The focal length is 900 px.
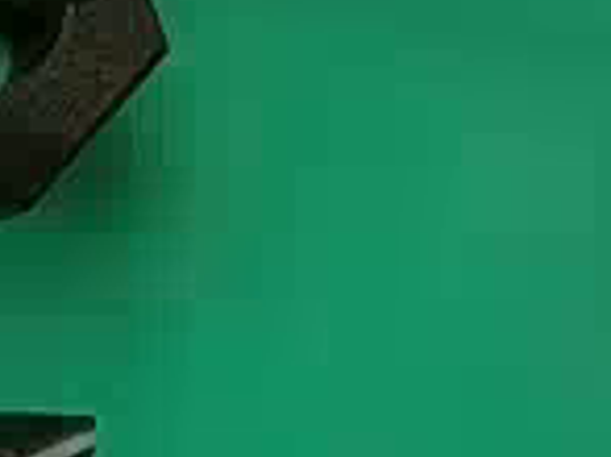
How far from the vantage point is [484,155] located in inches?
12.99

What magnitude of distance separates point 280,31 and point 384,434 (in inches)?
5.40

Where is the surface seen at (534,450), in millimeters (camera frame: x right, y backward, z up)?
(87, -335, -85)

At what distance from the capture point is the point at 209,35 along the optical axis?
0.919ft

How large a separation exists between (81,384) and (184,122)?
7.9 centimetres

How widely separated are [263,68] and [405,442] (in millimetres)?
133

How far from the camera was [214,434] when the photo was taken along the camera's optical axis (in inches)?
10.88

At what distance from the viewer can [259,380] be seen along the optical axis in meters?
0.284

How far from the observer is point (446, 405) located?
0.316m

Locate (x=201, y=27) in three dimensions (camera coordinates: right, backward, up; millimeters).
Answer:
(-30, -279, 61)

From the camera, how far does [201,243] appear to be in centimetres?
27.6

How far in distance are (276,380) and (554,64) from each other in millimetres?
169

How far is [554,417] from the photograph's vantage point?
0.340m

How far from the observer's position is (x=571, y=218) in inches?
13.77

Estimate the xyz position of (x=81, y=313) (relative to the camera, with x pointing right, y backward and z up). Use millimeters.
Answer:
(-59, -259, -23)

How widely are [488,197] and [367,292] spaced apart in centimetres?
6.3

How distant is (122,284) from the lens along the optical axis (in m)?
0.265
